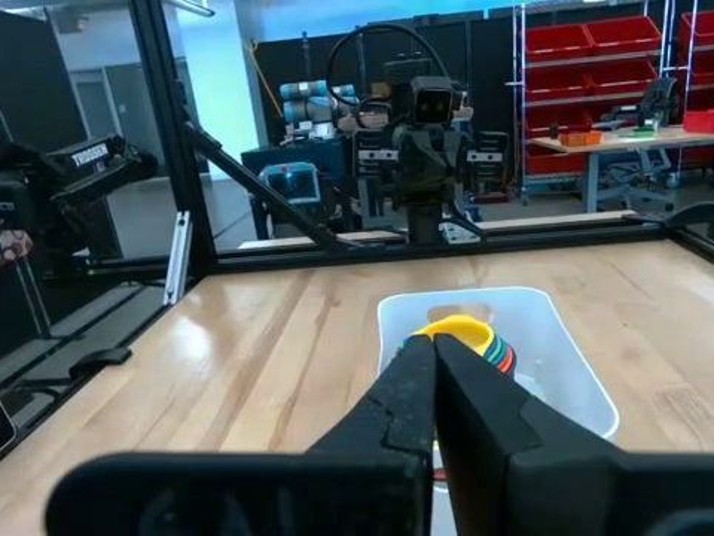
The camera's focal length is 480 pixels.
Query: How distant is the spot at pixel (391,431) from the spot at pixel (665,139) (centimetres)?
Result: 324.1
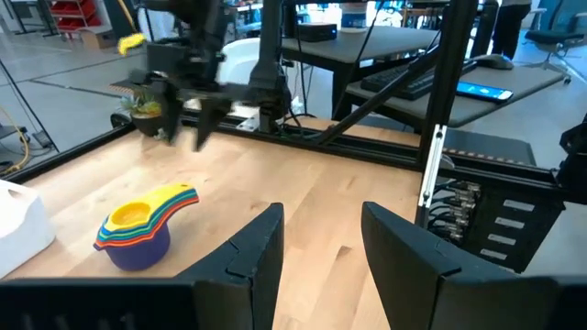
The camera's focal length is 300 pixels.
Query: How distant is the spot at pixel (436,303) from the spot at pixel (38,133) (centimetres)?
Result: 354.0
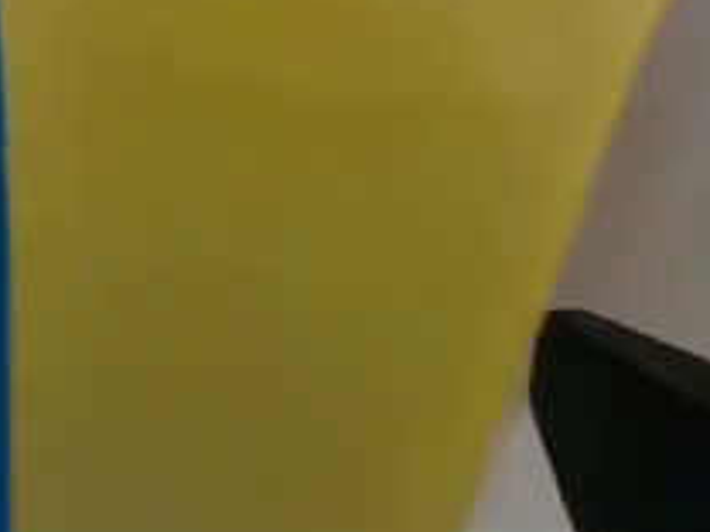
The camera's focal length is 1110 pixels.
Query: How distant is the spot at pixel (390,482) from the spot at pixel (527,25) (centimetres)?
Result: 3.5
